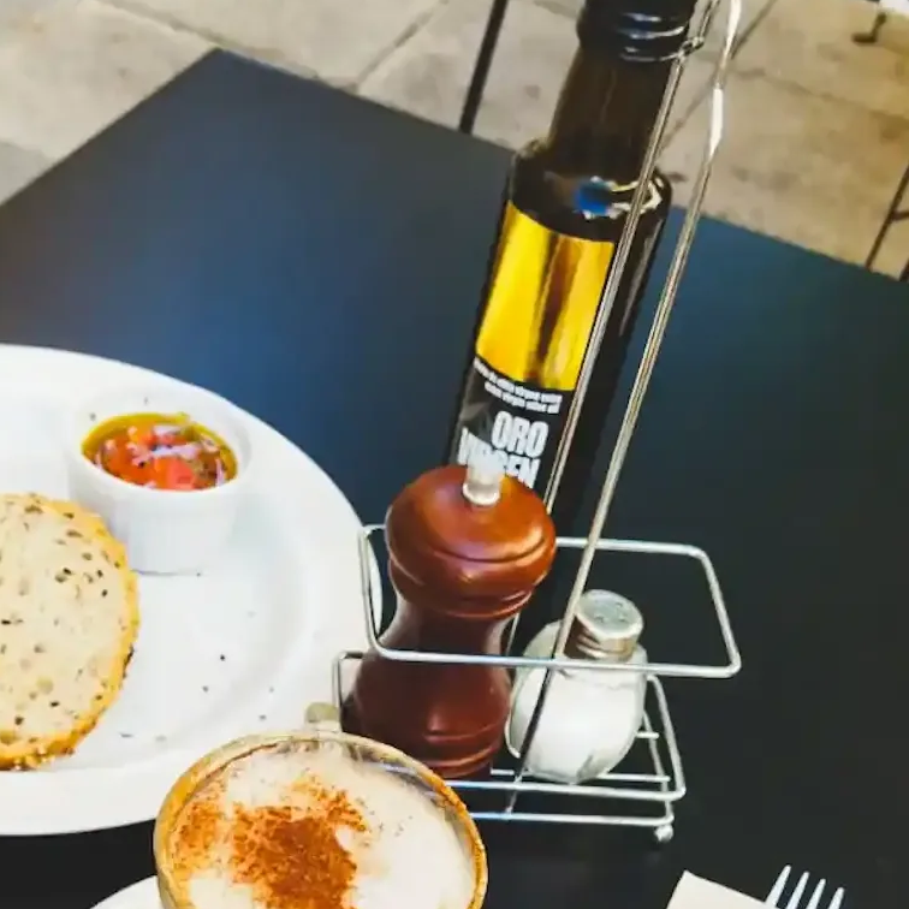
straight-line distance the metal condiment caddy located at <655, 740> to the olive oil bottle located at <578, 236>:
0.163 m.
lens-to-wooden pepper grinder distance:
0.736 m.
